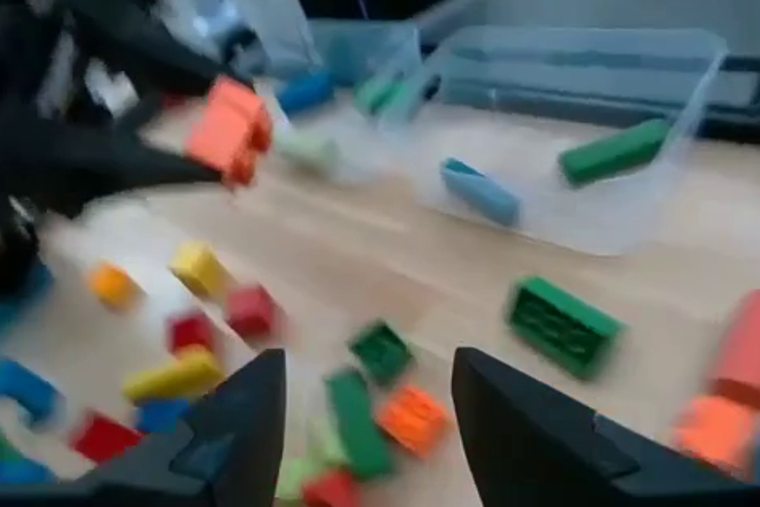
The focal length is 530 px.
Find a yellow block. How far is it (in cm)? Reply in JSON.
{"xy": [186, 380], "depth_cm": 41.5}
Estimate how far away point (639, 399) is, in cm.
29.7
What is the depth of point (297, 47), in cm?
60.6
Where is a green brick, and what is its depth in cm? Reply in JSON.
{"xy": [554, 322], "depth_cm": 32.0}
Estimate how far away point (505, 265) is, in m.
0.385
